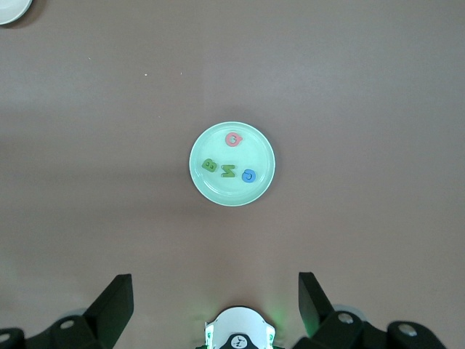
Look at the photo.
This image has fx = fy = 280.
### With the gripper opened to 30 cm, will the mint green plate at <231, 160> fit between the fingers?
yes

